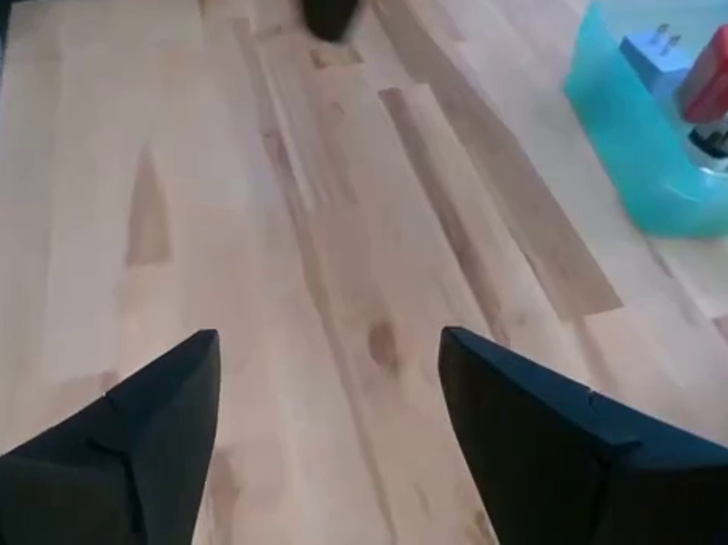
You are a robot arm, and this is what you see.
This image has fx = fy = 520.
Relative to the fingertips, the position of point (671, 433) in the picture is lower.
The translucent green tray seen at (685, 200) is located 31.7 centimetres from the end effector's fingertips.
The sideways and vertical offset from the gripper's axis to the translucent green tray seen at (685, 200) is 23.3 centimetres right and 2.2 centimetres down.
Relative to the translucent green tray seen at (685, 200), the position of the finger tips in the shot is lower.
